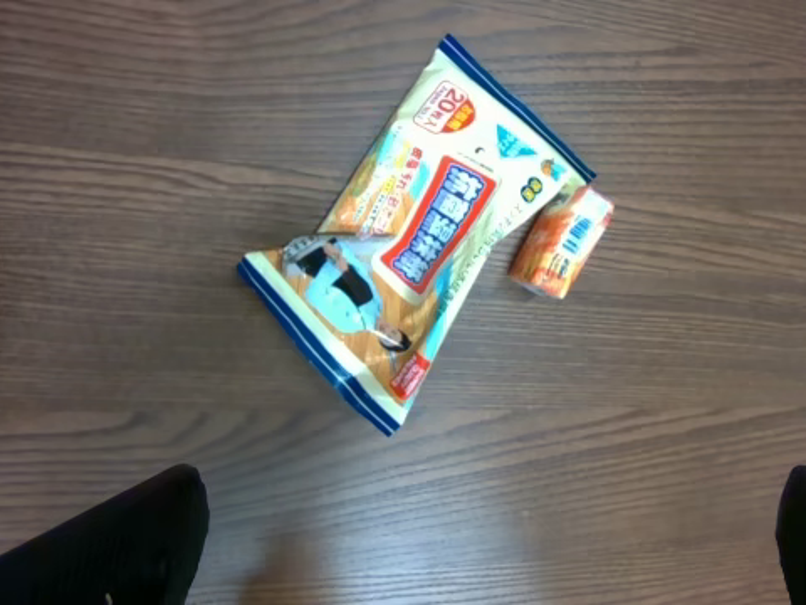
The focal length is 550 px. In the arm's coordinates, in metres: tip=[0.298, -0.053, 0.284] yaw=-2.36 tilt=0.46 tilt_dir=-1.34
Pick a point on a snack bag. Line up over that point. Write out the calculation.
Snack bag: at (363, 286)
Spot straight below the gripper: (379, 334)
Error right in the picture ≈ -0.009 m
Error up in the picture ≈ 0.029 m
Picture right, in the arm's axes = (cos(yaw), sin(yaw)) = (cos(-2.36), sin(-2.36)) = (-0.710, -0.704)
Picture up, in the arm's axes = (-sin(yaw), cos(yaw)) = (0.704, -0.710)
Move = error right × picture right + error up × picture up = -0.009 × (-0.710, -0.704) + 0.029 × (0.704, -0.710) = (0.027, -0.014) m
Goal = tip + move = (0.298, -0.053) + (0.027, -0.014) = (0.325, -0.067) m
Length of the move = √(0.027² + (-0.014)²) = 0.030 m
Lined up before the move (within 0.02 m)? 0.030 ≥ 0.02, so no
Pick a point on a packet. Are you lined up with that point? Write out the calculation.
Packet: at (571, 224)
Spot straight below the gripper: (379, 334)
Error right in the picture ≈ 0.123 m
Error up in the picture ≈ 0.069 m
Picture right, in the arm's axes = (cos(yaw), sin(yaw)) = (cos(-2.36), sin(-2.36)) = (-0.710, -0.704)
Picture up, in the arm's axes = (-sin(yaw), cos(yaw)) = (0.704, -0.710)
Move = error right × picture right + error up × picture up = 0.123 × (-0.710, -0.704) + 0.069 × (0.704, -0.710) = (-0.039, -0.136) m
Goal = tip + move = (0.298, -0.053) + (-0.039, -0.136) = (0.259, -0.189) m
Length of the move = √((-0.039)² + (-0.136)²) = 0.141 m
Lined up (within 0.02 m)? 0.141 ≥ 0.02, so no
